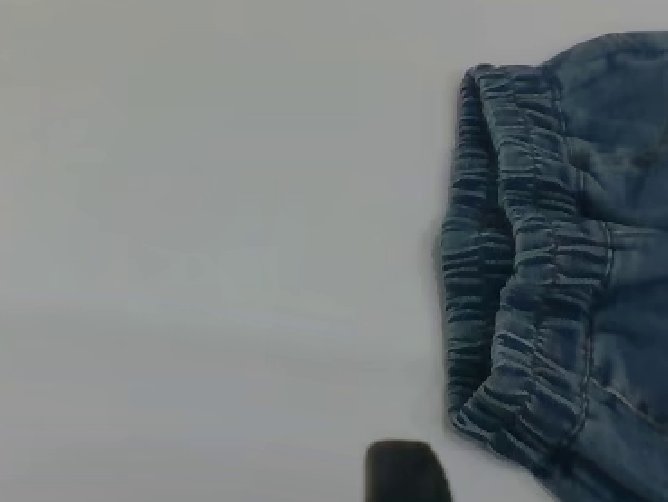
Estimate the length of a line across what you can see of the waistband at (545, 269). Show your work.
True span ≈ 8.3 cm
Edge pixels: (441, 269), (611, 269)
Span in pixels = 611 − 441 = 170 px
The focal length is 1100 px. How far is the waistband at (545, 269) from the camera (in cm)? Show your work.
Distance = focal length × true span / span in pixels = 1100 × 8.3 / 170 = 53.7 cm
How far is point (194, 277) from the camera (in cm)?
54.2
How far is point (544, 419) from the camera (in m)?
0.49
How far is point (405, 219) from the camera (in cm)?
57.4
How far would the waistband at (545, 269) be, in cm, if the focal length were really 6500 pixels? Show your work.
Distance = focal length × true span / span in pixels = 6500 × 8.3 / 170 = 317.4 cm
